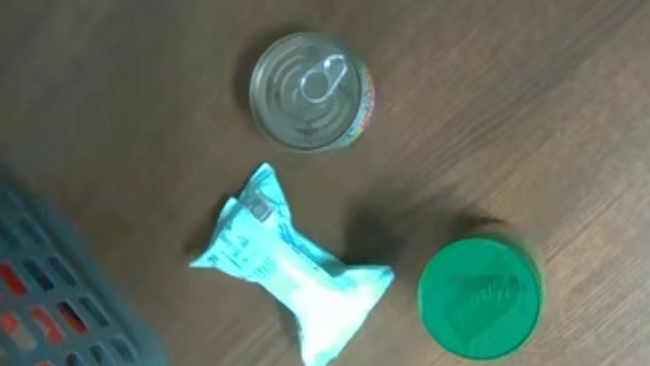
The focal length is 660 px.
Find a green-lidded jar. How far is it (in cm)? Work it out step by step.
Pixel: (481, 276)
Edge pixels: (437, 340), (528, 249)
Span in pixels = sqrt((528 - 437)^2 + (340 - 249)^2) = 129 px
True span ≈ 6.9 cm
Depth = focal length * true span / span in pixels = 660 * 6.9 / 129 = 35.3 cm
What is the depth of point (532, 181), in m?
0.422
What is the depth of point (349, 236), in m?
0.446
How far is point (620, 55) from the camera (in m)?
0.410
